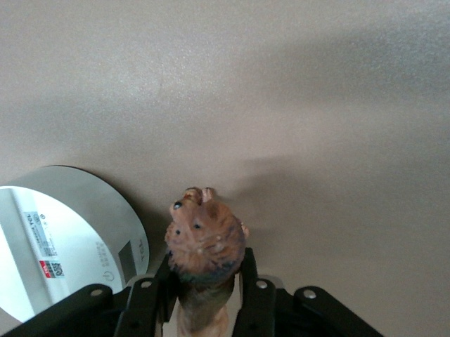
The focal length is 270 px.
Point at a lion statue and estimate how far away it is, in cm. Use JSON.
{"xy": [205, 242], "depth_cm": 10.7}
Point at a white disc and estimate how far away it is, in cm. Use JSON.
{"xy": [63, 239], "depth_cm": 16.6}
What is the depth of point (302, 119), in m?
0.148
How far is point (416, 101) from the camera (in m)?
0.135
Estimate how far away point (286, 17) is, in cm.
13.3
